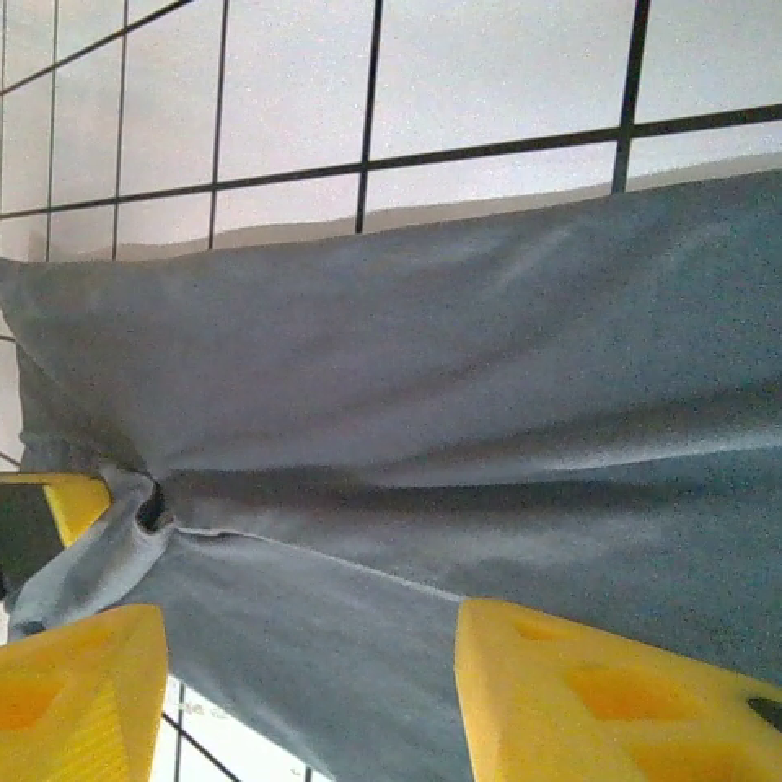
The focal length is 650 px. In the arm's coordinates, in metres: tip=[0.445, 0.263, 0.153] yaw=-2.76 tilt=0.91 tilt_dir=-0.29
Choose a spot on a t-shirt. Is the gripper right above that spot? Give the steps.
T-shirt: at (461, 375)
Going straight down, the gripper lands at: (636, 527)
Gap right in the picture: about -0.054 m
Gap up in the picture: about 0.048 m
Picture right, in the arm's axes = (cos(yaw), sin(yaw)) = (cos(-2.76), sin(-2.76)) = (-0.928, -0.372)
Picture up, in the arm's axes = (-sin(yaw), cos(yaw)) = (0.372, -0.928)
Move = gap right * picture right + gap up * picture up = -0.054 * (-0.928, -0.372) + 0.048 * (0.372, -0.928) = (0.068, -0.024) m
New position = tip + move = (0.445, 0.263) + (0.068, -0.024) = (0.513, 0.239) m
Length of the move = sqrt(0.068^2 + (-0.024)^2) = 0.072 m
Lined up (within 0.02 m)? 0.072 >= 0.02, so no
